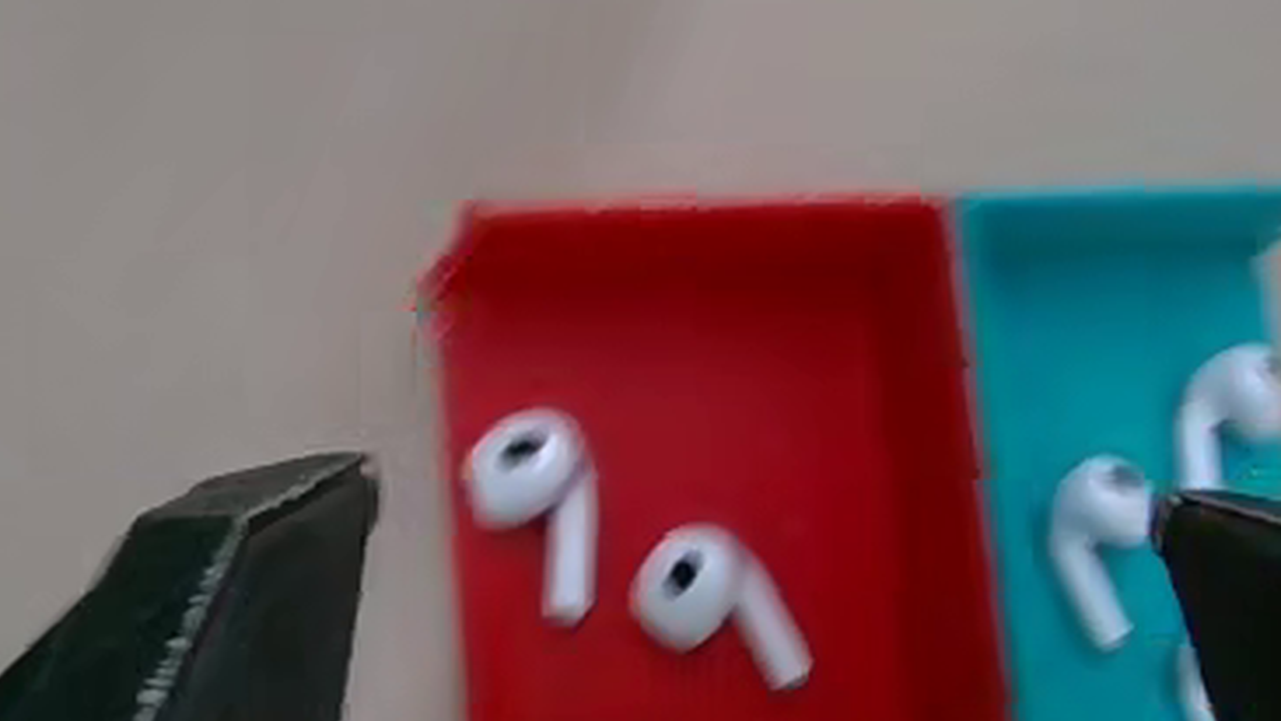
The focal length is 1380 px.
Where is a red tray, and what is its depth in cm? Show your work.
Position in the image: (754, 355)
Endpoints: (472, 705), (998, 663)
Size in pixels = √((998 − 472)² + (705 − 663)²) = 528 px
Actual size ≈ 7.4 cm
Depth = focal length × actual size ÷ size in pixels = 1380 × 7.4 ÷ 528 = 19.3 cm
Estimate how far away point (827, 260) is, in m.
0.205
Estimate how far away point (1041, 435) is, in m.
0.218
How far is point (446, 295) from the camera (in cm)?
19.8
